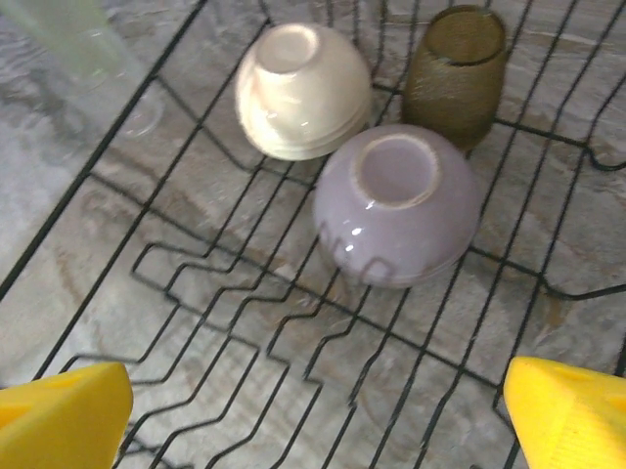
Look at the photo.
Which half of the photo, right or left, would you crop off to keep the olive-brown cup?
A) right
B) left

B

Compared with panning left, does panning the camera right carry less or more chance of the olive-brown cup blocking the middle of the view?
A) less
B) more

B

